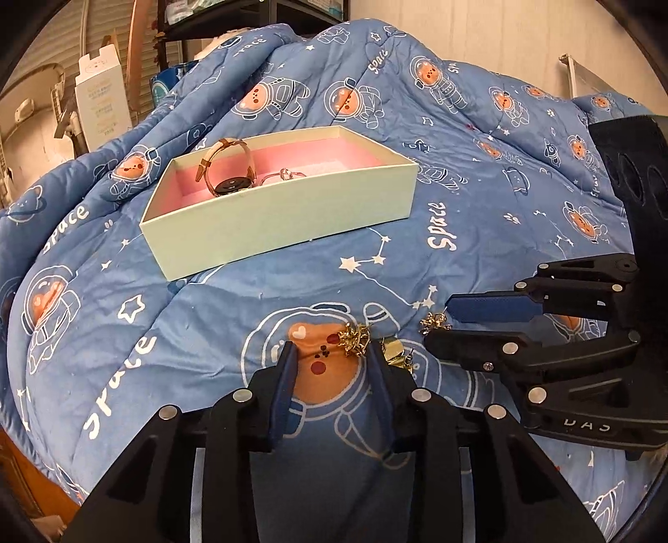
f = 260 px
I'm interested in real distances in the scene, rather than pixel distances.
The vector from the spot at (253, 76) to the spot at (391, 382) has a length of 49.0 cm.
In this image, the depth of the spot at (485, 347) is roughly 9.4 cm.
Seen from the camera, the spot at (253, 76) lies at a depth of 32.5 cm.
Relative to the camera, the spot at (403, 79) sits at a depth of 34.7 cm.
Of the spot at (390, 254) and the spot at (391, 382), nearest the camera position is the spot at (391, 382).
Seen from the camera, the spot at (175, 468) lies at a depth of 4.5 cm.
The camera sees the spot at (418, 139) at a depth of 36.4 cm.
